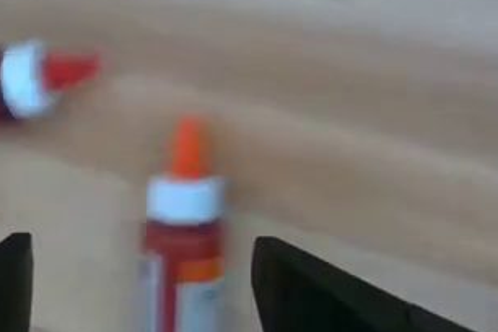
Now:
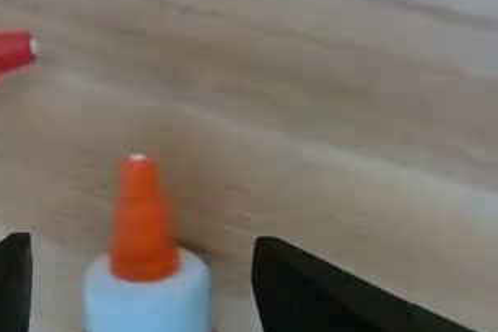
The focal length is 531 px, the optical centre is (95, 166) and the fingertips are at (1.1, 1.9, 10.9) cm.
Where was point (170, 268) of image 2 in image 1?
[203, 174]
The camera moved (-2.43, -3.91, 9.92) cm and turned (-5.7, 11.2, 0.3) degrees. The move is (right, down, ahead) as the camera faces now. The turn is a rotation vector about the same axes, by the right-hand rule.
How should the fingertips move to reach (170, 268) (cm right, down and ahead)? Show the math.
Match in image 1: (203, 174)
Lens distortion: small
With the camera's turn undone = (203, 174) rotated by (5.7, -11.2, -0.3) degrees = (98, 121)
Disparity in y = 121 - 268 = -147 px
Pixels from centre = 121 - 166 = -45 px
Depth = (focal length · move down - pixels from centre · move ahead) / disparity = (531 · (-3.91) - (-45) · 9.92) / (-147) = (-2076.21 - (-446.4)) / (-147) = -1629.81 / (-147) = 11.1 cm
Right of the camera = (x - centre x) · depth / focal length = (170 - 95) · 11.1 / 531 = 1.6 cm
Down from the camera = (y - centre y) · depth / focal length = (268 - 166) · 11.1 / 531 = 2.1 cm
From the fingertips = (right, down, depth) - fingertips = (1.6, 2.1, 11.1) - (1.1, 1.9, 10.9) = (0.5, 0.2, 0.2) cm
Between the fingers? yes
